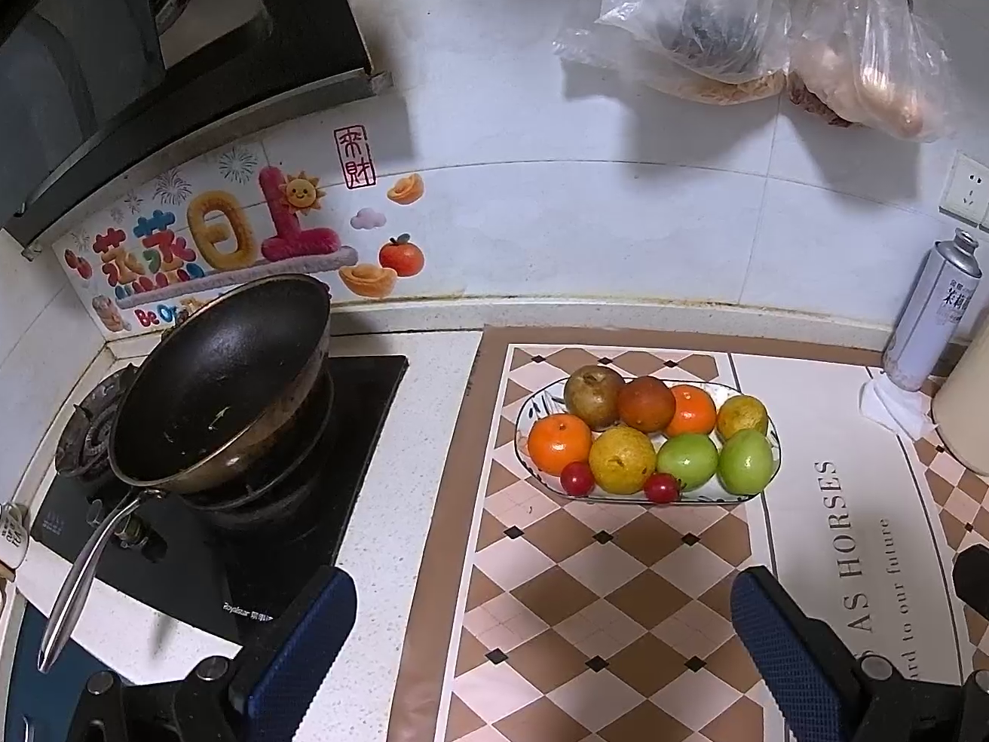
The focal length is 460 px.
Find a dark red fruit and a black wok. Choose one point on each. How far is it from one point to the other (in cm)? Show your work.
Dark red fruit: at (647, 406), depth ≈ 41.6 cm
Black wok: at (224, 382), depth ≈ 49.8 cm
Difference across the image ≈ 51.2 cm
Depth difference = 49.8 − 41.6 = 8.2 cm
Straight-line distance = √(difference across the image² + depth difference²) = √(51.2² + 8.2²) = 51.9 cm
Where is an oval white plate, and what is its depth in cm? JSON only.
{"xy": [703, 495], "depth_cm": 43.2}
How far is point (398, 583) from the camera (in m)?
0.404
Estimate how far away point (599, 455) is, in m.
0.411
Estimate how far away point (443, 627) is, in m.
0.375
